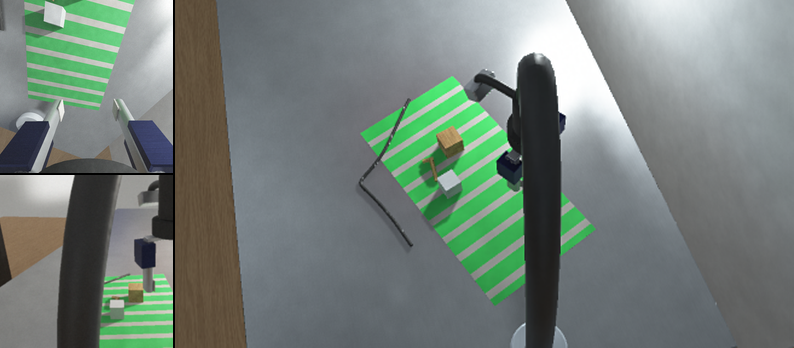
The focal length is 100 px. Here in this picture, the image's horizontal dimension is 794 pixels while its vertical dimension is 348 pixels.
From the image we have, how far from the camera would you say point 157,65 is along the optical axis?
0.857 ft

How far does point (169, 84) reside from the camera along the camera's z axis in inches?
11.19

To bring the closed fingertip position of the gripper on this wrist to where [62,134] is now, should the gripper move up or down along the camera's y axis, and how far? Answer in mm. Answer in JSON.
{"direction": "down", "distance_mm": 154}

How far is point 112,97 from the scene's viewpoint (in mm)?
304

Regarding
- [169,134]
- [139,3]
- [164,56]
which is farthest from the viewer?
[169,134]

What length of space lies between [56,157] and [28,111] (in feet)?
6.673

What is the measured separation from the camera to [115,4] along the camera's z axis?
207 millimetres

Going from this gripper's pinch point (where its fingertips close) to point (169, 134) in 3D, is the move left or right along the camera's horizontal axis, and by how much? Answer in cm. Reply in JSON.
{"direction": "right", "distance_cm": 30.6}

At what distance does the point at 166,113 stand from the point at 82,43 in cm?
44.3

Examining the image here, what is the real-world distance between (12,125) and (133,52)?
456 mm

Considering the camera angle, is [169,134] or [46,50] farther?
[169,134]

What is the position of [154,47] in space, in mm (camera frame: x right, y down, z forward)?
(167, -95, 243)

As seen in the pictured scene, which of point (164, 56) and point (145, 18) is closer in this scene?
point (145, 18)

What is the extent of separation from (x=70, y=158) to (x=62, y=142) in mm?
1888

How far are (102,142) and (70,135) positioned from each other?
0.129 m

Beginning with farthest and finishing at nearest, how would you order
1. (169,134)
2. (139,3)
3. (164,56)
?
1. (169,134)
2. (164,56)
3. (139,3)

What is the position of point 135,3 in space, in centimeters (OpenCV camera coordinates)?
(10.2, -17.3, 20.7)

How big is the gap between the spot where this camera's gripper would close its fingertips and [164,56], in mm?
244

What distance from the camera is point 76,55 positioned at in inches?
9.89

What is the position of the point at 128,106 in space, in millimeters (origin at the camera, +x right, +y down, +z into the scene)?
(136, 65, 318)

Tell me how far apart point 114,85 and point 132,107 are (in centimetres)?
10.2

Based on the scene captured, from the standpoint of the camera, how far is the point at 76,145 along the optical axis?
0.400 metres

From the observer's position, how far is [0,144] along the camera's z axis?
5.626 ft

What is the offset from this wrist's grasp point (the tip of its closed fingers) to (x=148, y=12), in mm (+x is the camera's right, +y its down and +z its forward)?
(131, -188, 64)

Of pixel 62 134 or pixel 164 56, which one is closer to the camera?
pixel 164 56

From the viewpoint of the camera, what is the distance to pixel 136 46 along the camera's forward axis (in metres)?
0.242

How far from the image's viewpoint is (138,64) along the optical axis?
0.853 ft
